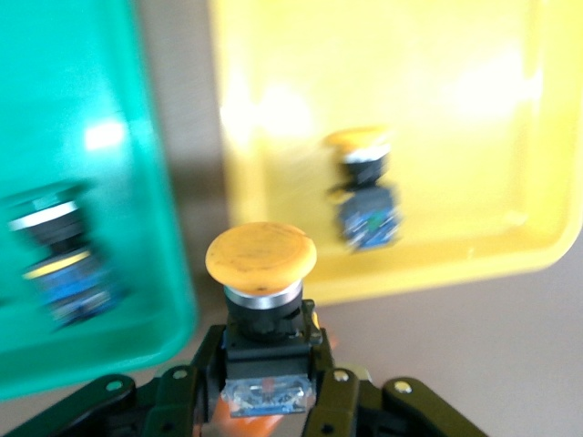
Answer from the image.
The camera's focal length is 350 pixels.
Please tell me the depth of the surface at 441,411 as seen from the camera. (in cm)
9.7
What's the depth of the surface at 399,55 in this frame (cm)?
24.3
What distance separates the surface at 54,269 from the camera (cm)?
18.9
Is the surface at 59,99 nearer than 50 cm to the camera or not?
yes
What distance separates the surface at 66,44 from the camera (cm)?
19.9
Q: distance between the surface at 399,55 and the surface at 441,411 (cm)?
22.4
